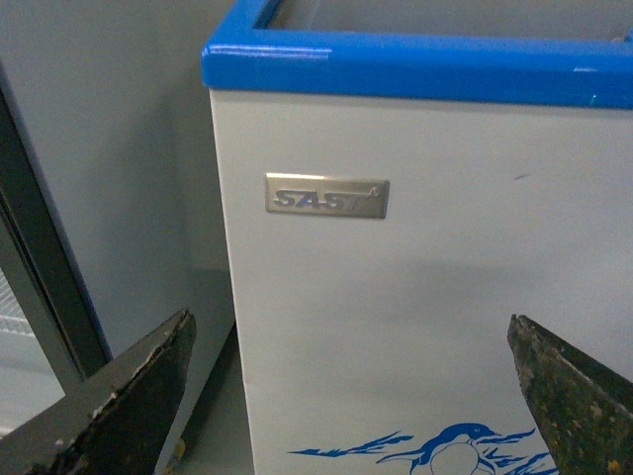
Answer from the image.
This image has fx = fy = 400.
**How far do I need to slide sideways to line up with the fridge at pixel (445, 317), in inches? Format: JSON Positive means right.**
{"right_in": 3.1}

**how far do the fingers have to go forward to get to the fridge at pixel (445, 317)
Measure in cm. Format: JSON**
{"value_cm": 13.1}

